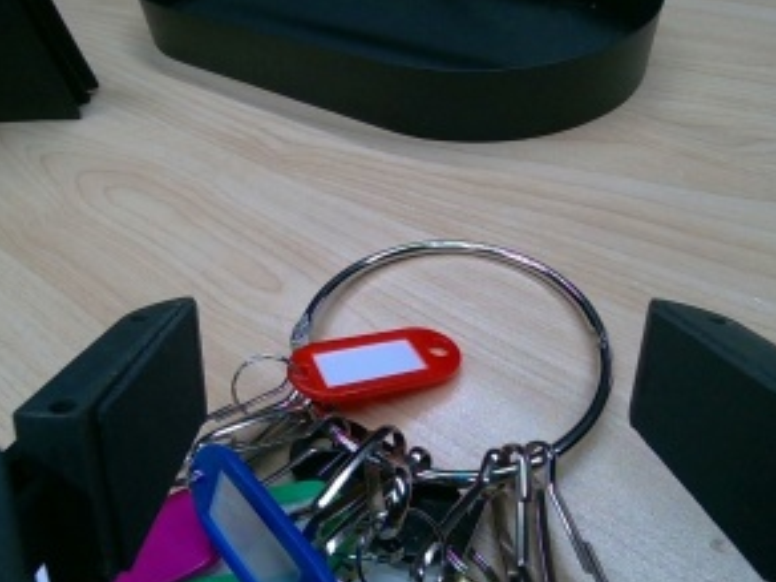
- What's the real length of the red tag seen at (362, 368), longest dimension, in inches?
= 1.8
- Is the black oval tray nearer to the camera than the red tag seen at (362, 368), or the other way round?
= red tag
